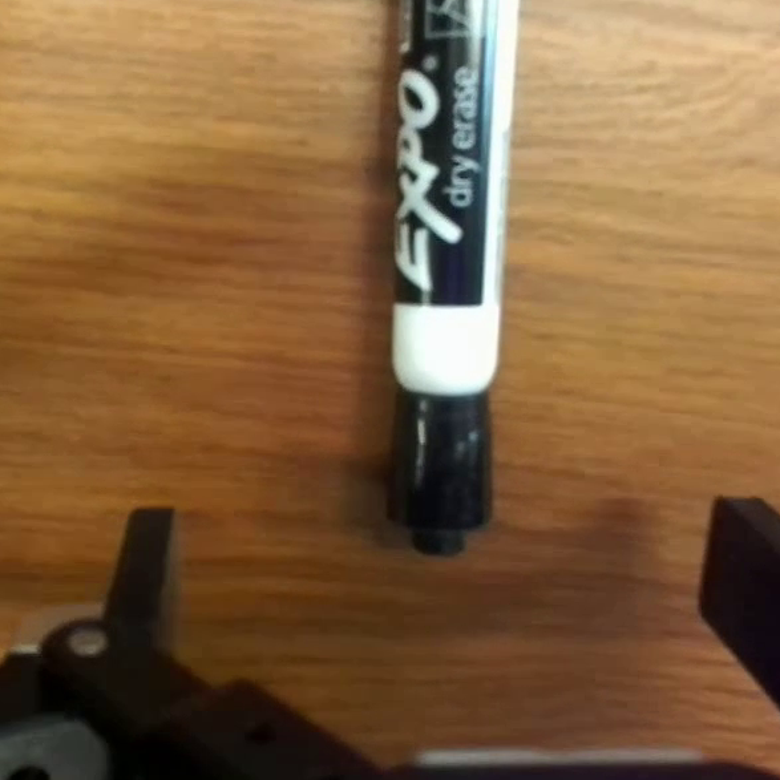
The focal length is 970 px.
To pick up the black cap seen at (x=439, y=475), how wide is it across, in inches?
Just about 0.7 inches.

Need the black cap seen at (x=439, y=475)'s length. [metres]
Roughly 0.029 metres.

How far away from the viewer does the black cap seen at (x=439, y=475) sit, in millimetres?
Roughly 169 millimetres from the viewpoint.

